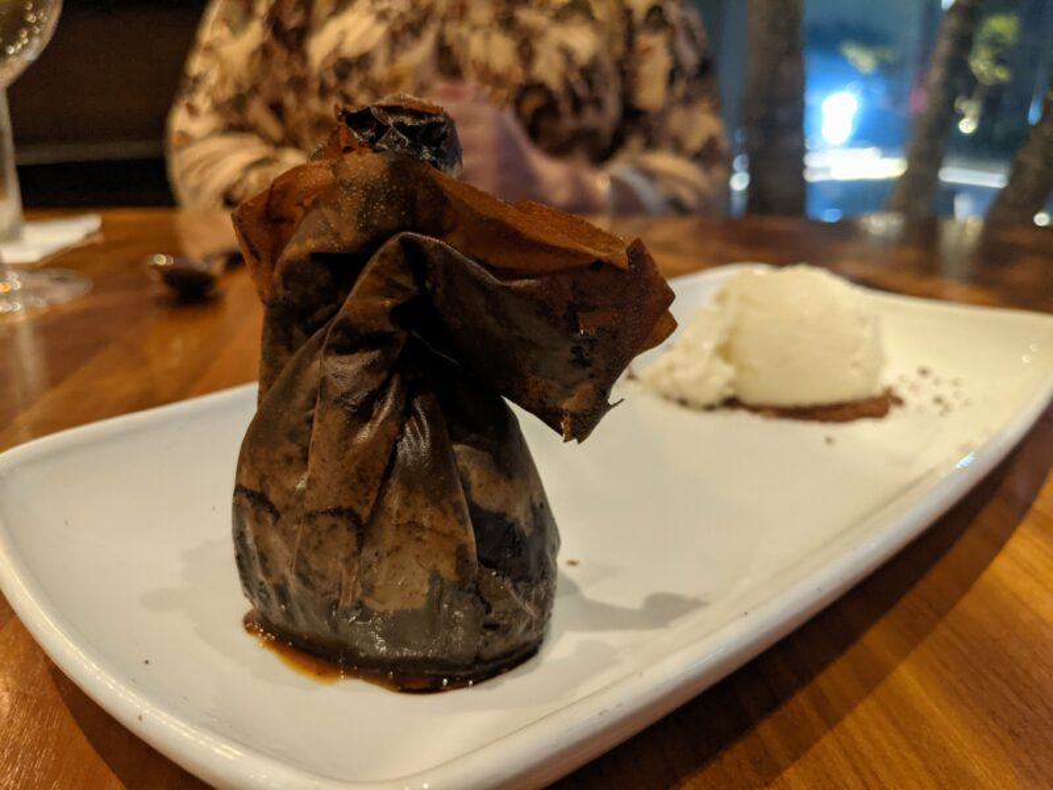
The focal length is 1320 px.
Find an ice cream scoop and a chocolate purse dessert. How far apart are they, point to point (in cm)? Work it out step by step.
Ice cream scoop: at (777, 344), depth ≈ 38.4 cm
Chocolate purse dessert: at (419, 396), depth ≈ 23.0 cm
Difference across the image ≈ 9.2 cm
Depth difference = 38.4 - 23.0 = 15.4 cm
Total distance = √(difference across the image² + depth difference²) = √(9.2² + 15.4²) = 17.9 cm
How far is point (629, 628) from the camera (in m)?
0.246
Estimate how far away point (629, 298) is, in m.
0.220
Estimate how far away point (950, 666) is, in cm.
23.2
